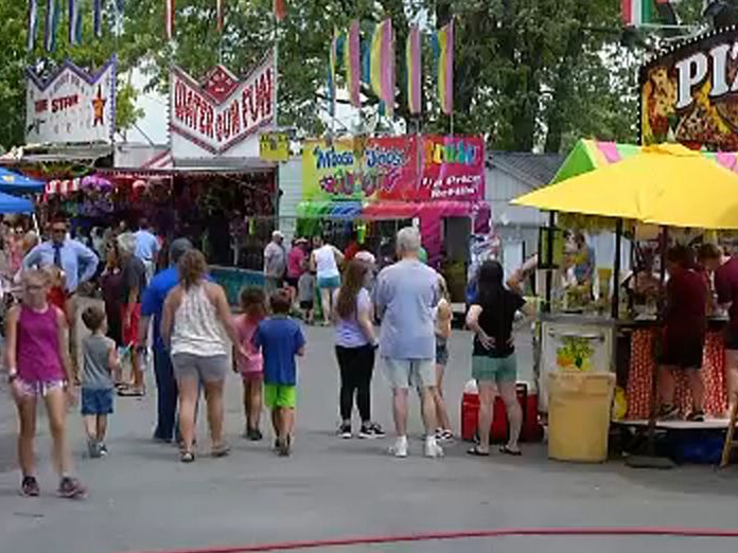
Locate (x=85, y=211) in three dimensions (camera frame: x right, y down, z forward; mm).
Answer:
(-6512, -1506, 37271)

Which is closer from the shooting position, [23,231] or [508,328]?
[508,328]

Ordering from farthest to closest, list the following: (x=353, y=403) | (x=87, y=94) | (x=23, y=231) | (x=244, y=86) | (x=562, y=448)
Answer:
(x=87, y=94) → (x=244, y=86) → (x=23, y=231) → (x=353, y=403) → (x=562, y=448)

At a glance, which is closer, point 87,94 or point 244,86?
point 244,86

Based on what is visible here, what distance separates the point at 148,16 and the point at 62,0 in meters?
3.52

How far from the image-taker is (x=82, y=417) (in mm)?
13213

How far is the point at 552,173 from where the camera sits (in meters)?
29.0

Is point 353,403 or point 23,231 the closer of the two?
point 353,403

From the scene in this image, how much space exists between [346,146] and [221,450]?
16791 mm

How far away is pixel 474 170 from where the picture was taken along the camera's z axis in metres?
27.1

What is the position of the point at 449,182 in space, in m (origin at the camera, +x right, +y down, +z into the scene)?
(1.37, -1.60, 27.21)

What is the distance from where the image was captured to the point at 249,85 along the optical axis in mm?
30083

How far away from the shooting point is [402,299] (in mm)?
12605

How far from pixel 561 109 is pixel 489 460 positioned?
89.5 ft

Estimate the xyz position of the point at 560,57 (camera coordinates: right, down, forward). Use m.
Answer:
(4.75, -5.44, 39.38)

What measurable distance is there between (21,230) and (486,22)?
16813 millimetres

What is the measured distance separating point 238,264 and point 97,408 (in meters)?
20.2

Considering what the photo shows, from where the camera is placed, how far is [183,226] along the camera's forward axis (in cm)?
3428

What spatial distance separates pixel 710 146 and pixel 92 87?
2437 centimetres

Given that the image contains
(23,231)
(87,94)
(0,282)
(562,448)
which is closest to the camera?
(562,448)

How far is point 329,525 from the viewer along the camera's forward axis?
9.82 metres

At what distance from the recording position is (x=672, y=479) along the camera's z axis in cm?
1188

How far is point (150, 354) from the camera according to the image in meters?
19.7
